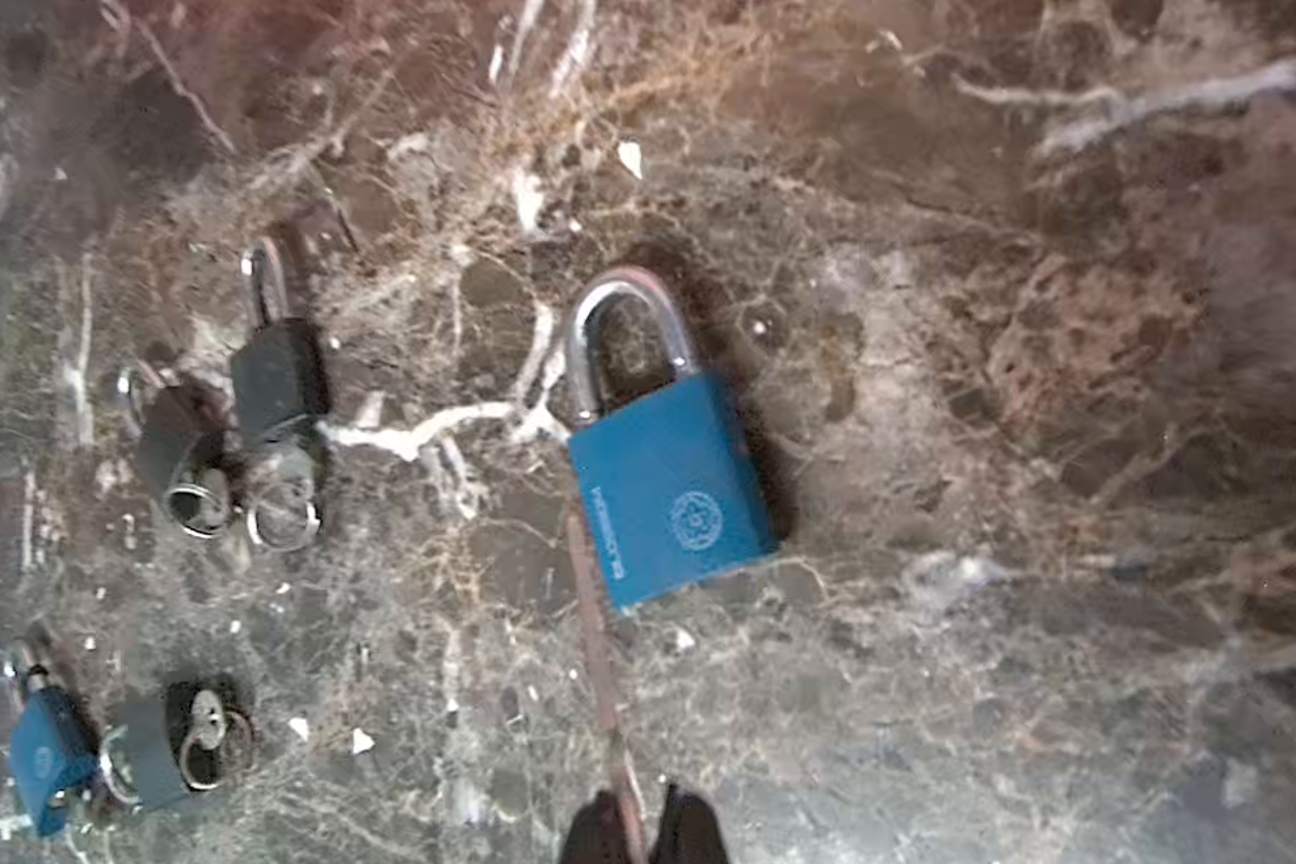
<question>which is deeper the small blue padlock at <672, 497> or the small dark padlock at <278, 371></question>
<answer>the small dark padlock</answer>
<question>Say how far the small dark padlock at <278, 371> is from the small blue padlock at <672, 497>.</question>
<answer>13.7 centimetres</answer>
